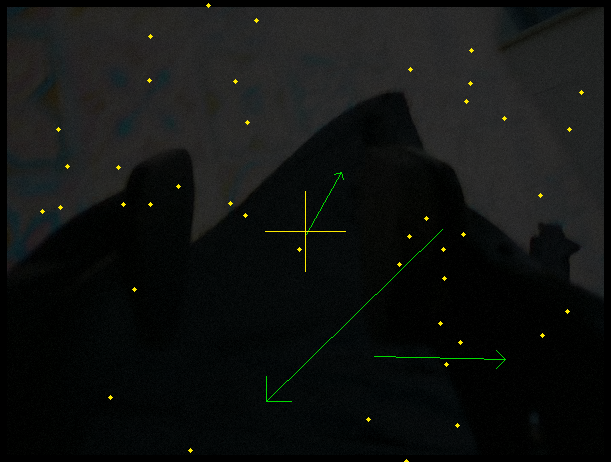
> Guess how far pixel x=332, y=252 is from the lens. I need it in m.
About 0.377m.
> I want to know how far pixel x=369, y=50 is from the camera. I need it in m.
About 0.481m.
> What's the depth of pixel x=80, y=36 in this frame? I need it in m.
About 0.269m.
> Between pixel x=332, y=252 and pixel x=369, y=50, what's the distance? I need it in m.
About 0.236m.
